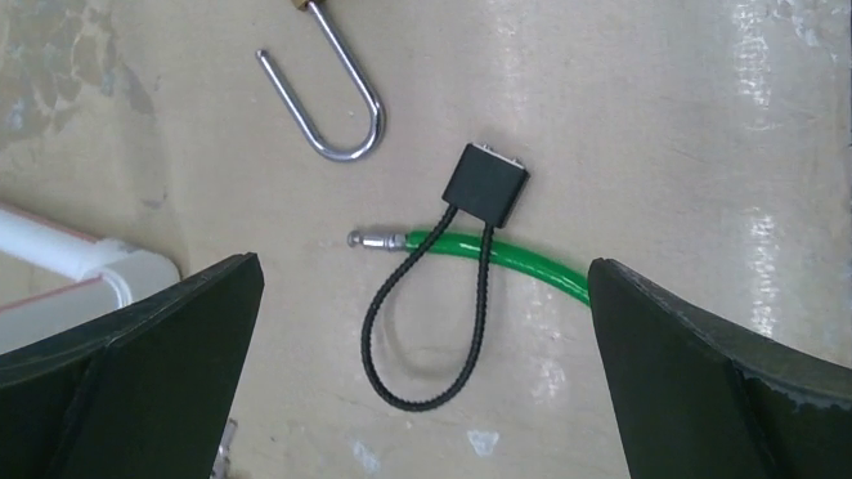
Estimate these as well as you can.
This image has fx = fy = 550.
Is the closest approach of the TCP's axis to the green hose at (457, 245) within 5 cm? (Y/N) Answer: N.
What's the approach-axis offset to the green hose at (457, 245) from the fingertips? I need it in cm. Reply in plain English. Answer: Along the tool axis, the green hose at (457, 245) sits beyond the tool tip by 8.2 cm.
